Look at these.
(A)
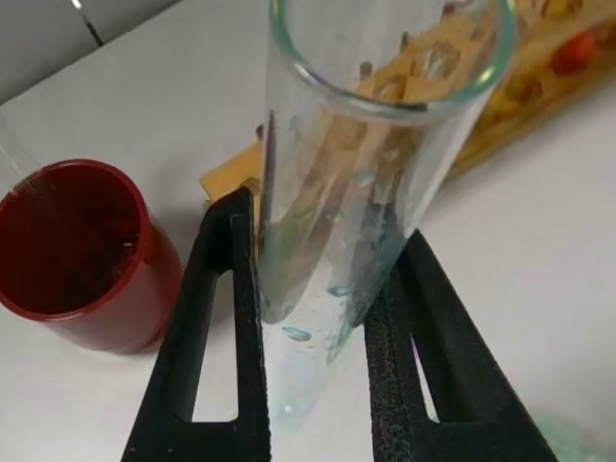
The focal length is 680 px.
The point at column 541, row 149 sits 40 cm from the camera.
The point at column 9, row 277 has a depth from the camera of 32 cm.
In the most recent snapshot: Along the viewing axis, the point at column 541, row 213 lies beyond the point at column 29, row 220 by 5 cm.
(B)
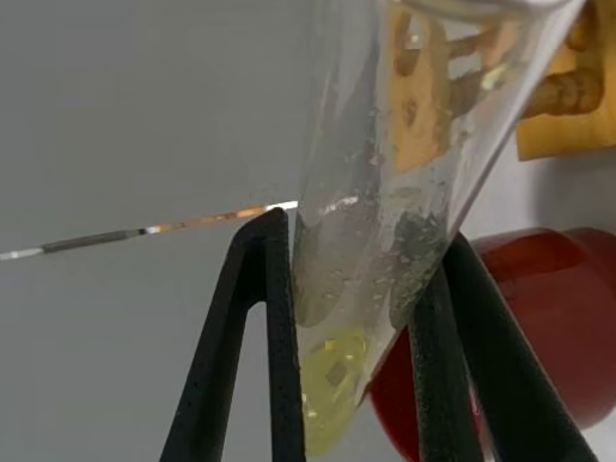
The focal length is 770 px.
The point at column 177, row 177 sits 43 cm from the camera.
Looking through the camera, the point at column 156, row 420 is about 42 cm away.
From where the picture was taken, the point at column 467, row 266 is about 12 cm away.
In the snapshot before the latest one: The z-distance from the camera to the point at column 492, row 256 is 38 cm.
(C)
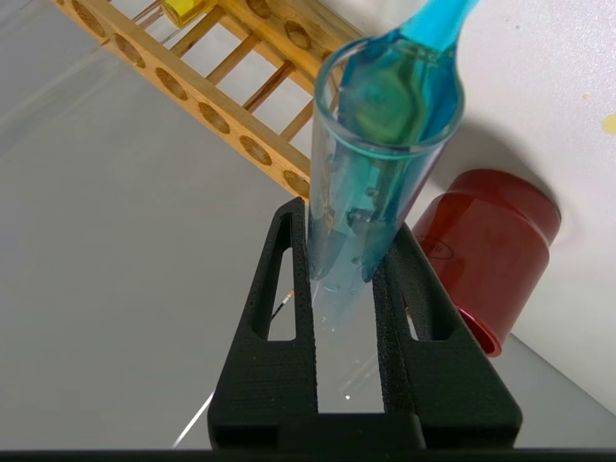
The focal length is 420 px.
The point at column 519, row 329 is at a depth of 43 cm.
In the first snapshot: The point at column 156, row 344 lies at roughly 38 cm from the camera.
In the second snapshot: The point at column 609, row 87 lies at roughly 27 cm from the camera.
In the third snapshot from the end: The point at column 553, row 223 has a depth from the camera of 38 cm.
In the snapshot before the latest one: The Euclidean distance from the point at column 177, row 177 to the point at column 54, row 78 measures 8 cm.
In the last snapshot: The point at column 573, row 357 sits 40 cm from the camera.
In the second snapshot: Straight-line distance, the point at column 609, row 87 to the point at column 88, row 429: 31 cm.
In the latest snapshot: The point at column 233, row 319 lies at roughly 41 cm from the camera.
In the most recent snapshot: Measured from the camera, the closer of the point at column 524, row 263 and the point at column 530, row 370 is the point at column 524, row 263.
